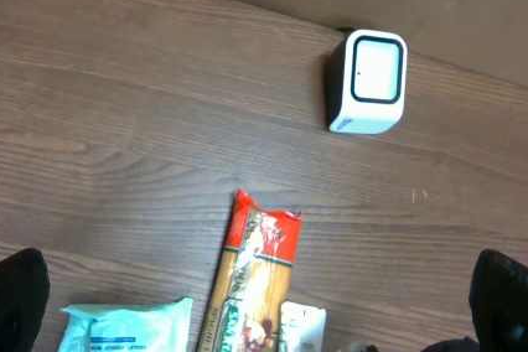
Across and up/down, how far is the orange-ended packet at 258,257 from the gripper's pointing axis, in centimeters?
right 0.4 cm, down 25.6 cm
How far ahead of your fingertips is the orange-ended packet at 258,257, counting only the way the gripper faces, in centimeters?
~27.3 cm
